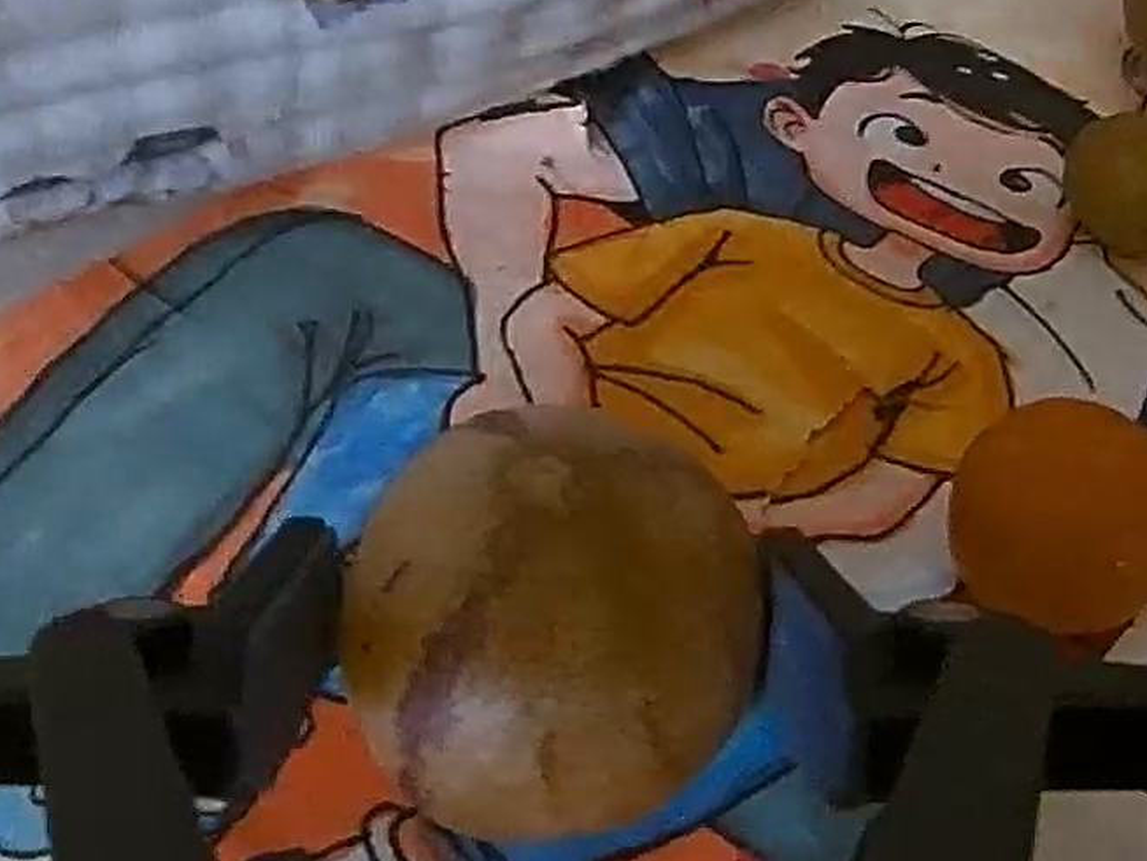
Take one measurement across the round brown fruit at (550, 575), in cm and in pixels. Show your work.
Real size ≈ 4.6 cm
Edges: (540, 410), (566, 839)
Apparent size = √((566 − 540)² + (839 − 410)²) = 430 px
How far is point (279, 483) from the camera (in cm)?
17.5
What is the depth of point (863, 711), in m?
0.099
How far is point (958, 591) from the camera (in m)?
0.171
